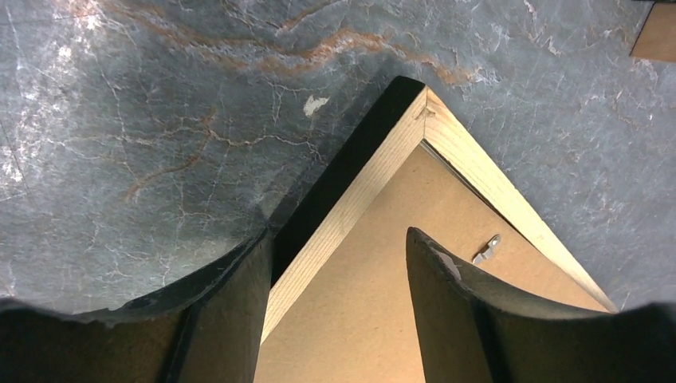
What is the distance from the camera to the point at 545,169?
22.6cm

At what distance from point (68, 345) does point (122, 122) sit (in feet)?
0.282

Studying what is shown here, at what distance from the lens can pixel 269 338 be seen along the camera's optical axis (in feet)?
0.553

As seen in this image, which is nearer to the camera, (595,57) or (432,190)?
(432,190)

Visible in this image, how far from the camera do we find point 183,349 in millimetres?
64

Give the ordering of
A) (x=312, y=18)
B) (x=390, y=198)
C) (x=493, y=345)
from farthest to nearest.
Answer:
(x=390, y=198), (x=312, y=18), (x=493, y=345)

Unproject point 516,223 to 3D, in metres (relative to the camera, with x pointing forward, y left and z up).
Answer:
(0.200, -0.101, -0.018)

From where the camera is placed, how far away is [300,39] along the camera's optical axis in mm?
120

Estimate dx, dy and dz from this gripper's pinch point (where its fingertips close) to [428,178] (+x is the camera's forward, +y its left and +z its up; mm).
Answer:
(18, -43, 25)

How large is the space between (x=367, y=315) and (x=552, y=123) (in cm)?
15.8

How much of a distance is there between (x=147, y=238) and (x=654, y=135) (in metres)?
0.356

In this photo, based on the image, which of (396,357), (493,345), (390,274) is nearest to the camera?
(493,345)

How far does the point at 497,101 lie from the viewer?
17.7 cm

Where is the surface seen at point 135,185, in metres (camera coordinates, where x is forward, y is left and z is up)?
(0.119, 0.072, 0.002)

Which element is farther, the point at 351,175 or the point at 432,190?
the point at 432,190

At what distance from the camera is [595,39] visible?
18.8cm

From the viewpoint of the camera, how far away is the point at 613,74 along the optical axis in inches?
8.26

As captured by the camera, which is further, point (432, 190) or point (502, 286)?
point (432, 190)

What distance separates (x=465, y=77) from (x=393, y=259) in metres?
0.097

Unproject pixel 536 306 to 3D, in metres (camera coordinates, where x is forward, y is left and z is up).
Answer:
(0.067, -0.038, -0.023)

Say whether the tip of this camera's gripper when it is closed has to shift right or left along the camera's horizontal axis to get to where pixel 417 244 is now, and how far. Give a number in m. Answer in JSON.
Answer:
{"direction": "right", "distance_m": 0.029}

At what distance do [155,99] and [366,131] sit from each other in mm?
76

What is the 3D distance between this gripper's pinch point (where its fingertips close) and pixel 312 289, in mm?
35

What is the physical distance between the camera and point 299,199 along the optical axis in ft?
0.496

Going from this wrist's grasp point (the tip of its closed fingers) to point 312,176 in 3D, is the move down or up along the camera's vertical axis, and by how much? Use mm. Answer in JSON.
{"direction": "up", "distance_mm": 25}

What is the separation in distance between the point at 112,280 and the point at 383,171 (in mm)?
112

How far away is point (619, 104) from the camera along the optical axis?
228mm
